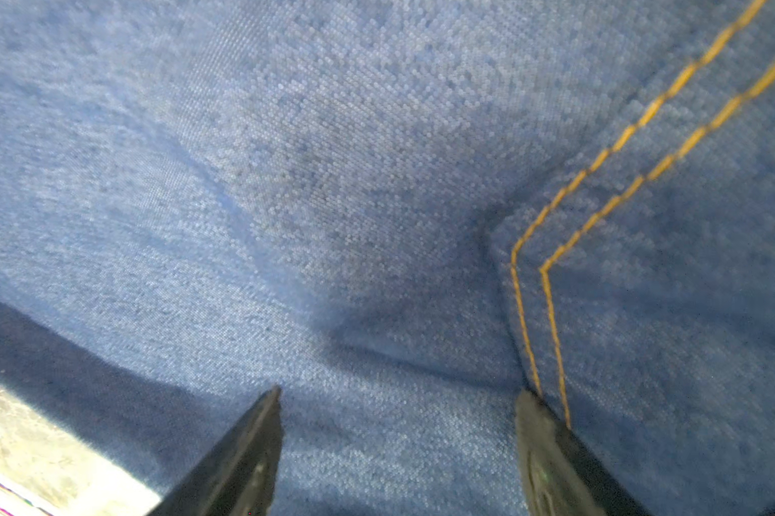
Operator: How far do I shift left or right to line up with the denim (centimeters)? Round it. Count left as positive.
Robot: 4
Operator: In the gripper frame, how far must I translate up or down so I'm aligned with the denim (centimeters)? Round it. Positive means up.
Robot: 7
